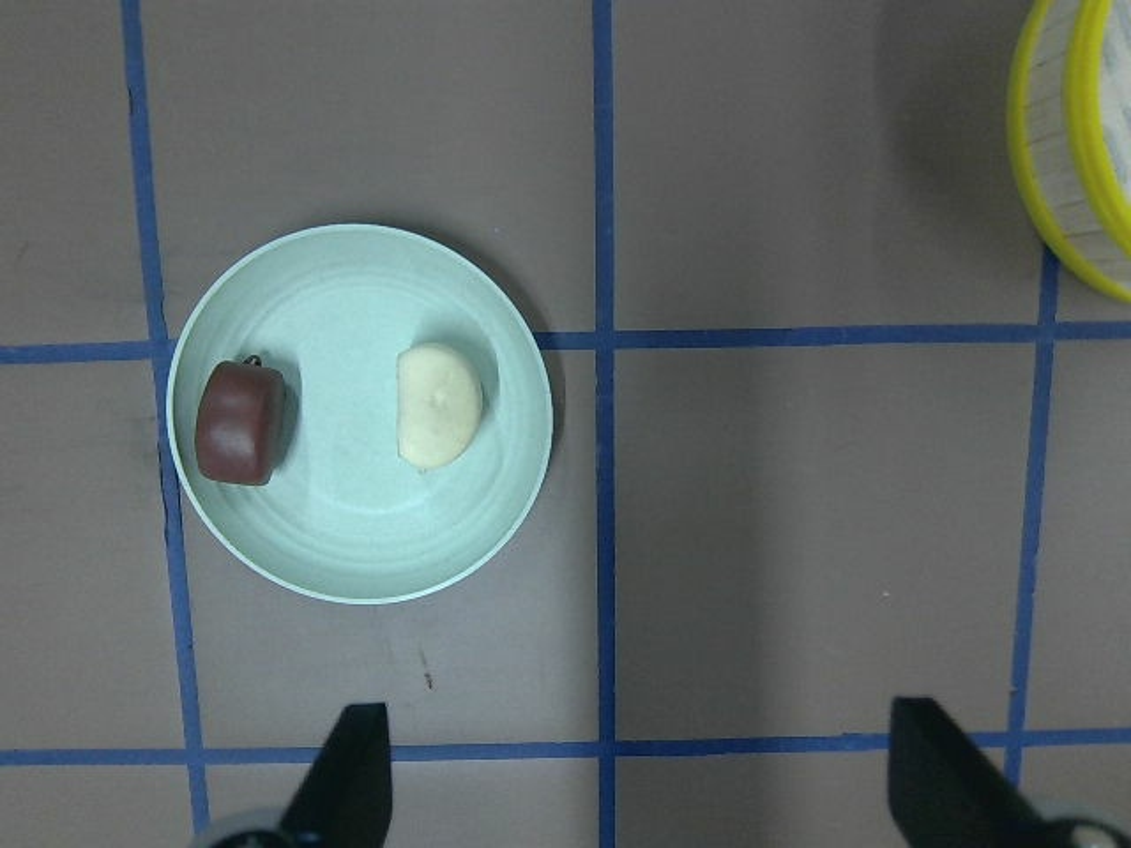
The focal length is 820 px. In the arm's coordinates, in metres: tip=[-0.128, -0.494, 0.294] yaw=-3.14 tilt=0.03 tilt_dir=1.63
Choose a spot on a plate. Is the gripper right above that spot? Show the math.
Plate: pixel (347, 525)
Going straight down, the gripper lands at: (591, 455)
Offset right in the image: about -0.138 m
Offset up in the image: about -0.038 m
Image right, in the arm's axes = (cos(yaw), sin(yaw)) = (cos(-3.14), sin(-3.14)) = (-1.000, -0.002)
Image up, in the arm's axes = (-sin(yaw), cos(yaw)) = (0.002, -1.000)
Move = offset right * image right + offset up * image up = -0.138 * (-1.000, -0.002) + (-0.038) * (0.002, -1.000) = (0.138, 0.038) m
Target = tip + move = (-0.128, -0.494) + (0.138, 0.038) = (0.010, -0.456) m
Length of the move = sqrt(0.138^2 + 0.038^2) = 0.143 m
Lined up (within 0.02 m)? 0.143 >= 0.02, so no
